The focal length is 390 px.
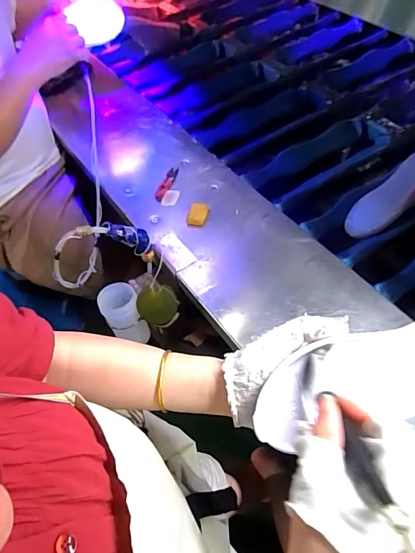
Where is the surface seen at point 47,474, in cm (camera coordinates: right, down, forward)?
(-9.7, 12.0, 21.8)

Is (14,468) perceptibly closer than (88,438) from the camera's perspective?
Yes

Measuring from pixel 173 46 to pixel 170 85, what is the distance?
26.5 cm

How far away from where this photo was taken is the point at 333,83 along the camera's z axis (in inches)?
44.32

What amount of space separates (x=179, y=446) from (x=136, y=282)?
368 mm

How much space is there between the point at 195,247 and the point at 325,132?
489 millimetres

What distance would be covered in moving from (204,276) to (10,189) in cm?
56.5

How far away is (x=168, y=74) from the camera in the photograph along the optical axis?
124.5 cm

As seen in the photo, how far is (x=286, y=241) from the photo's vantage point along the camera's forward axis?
0.722m

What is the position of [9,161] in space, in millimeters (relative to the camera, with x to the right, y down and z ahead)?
(-473, -266, 943)

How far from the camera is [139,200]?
850 millimetres

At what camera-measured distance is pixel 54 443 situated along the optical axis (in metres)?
0.232

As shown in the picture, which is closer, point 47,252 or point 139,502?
point 139,502

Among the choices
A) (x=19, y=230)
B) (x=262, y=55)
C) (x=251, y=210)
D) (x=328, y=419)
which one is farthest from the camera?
(x=262, y=55)

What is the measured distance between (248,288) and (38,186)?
2.004 ft

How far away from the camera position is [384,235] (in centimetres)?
78.1

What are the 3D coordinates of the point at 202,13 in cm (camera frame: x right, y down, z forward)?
(-2.9, -89.9, 149.1)

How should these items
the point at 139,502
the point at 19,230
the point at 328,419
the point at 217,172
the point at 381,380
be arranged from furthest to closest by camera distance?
the point at 19,230, the point at 217,172, the point at 381,380, the point at 328,419, the point at 139,502

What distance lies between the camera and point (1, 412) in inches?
9.16

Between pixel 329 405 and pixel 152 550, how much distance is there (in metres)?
0.152

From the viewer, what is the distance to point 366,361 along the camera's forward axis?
1.080ft

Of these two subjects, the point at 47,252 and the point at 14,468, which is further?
the point at 47,252

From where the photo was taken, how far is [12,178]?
944mm
